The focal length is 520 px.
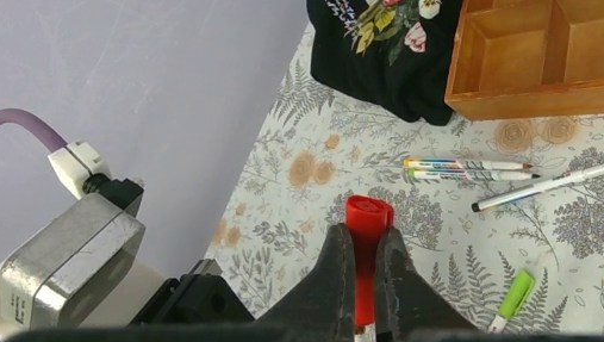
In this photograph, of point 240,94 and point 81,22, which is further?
point 240,94

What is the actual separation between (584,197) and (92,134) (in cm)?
55.8

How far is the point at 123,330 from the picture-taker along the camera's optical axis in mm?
37

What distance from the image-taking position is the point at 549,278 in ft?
1.266

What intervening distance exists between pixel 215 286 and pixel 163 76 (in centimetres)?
51.9

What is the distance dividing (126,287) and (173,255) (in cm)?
55.7

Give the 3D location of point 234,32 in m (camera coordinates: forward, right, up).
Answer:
(0.735, -0.091, 0.191)

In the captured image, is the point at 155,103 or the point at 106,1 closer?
the point at 106,1

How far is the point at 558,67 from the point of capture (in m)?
0.415

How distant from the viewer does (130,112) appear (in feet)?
2.253

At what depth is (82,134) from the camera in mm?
661

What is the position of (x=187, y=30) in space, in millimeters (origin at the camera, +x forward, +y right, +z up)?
(700, -146, 183)

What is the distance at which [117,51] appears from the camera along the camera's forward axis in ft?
2.159

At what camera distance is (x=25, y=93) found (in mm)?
616

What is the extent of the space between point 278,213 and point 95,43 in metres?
0.293

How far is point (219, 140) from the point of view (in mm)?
767

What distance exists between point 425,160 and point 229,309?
320 mm

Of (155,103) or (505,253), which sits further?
(155,103)

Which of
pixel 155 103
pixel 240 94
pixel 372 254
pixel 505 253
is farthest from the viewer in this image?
pixel 240 94

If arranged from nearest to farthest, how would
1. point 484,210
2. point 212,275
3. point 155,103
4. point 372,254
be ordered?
1. point 372,254
2. point 212,275
3. point 484,210
4. point 155,103

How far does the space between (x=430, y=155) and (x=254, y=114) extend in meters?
0.347

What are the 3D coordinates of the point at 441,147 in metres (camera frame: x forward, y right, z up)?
(0.504, 0.140, 0.024)

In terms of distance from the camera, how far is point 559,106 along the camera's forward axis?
0.406 metres
